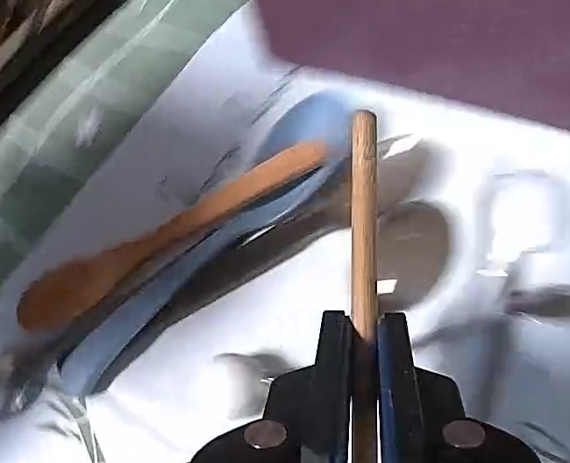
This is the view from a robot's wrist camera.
Need depth of point (498, 46) from the camera.
18.5 centimetres

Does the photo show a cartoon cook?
No

i need the depth for point (116, 107)
27.4 centimetres

